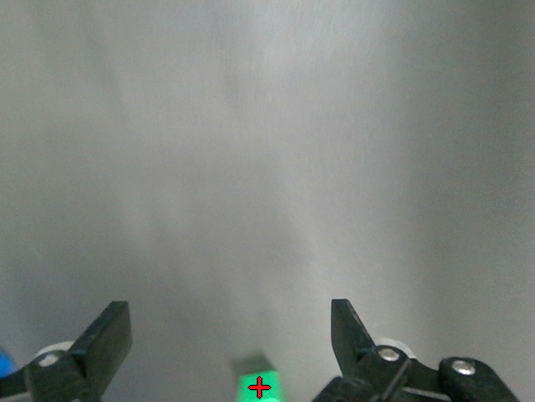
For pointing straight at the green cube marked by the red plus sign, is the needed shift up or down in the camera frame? down
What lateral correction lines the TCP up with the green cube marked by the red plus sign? 16 mm to the right
